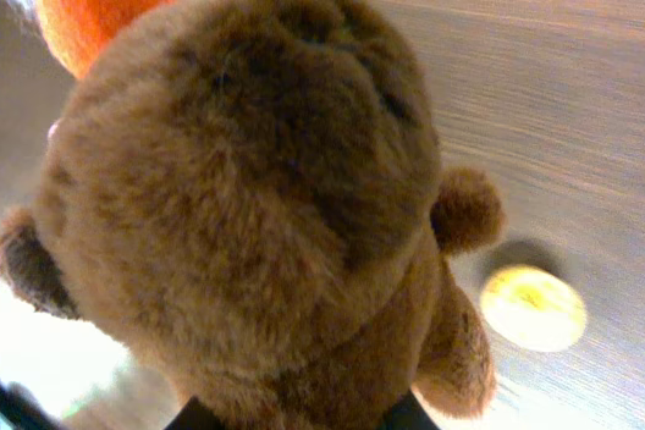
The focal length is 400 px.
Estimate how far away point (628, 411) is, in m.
0.26
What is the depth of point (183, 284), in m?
0.06
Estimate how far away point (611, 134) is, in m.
0.26
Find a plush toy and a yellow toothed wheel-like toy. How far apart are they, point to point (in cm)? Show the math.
Plush toy: at (241, 227), depth ≈ 6.3 cm
Yellow toothed wheel-like toy: at (532, 304), depth ≈ 26.5 cm
Gap in the image plane ≈ 18.0 cm
Depth gap = 26.5 - 6.3 = 20.2 cm
Straight-line distance = √(gap in the image plane² + depth gap²) = √(18.0² + 20.2²) = 27.1 cm
